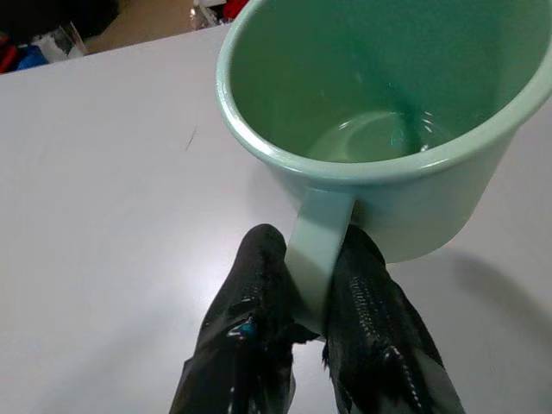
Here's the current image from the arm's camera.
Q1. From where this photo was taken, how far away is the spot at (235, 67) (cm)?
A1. approx. 10.6 cm

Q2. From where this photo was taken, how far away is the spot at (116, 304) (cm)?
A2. approx. 24.1 cm

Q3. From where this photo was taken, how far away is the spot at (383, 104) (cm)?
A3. approx. 15.8 cm

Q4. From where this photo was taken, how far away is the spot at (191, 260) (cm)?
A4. approx. 24.5 cm

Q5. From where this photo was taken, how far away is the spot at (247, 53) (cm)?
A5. approx. 11.3 cm

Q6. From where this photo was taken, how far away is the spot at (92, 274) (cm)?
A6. approx. 26.1 cm

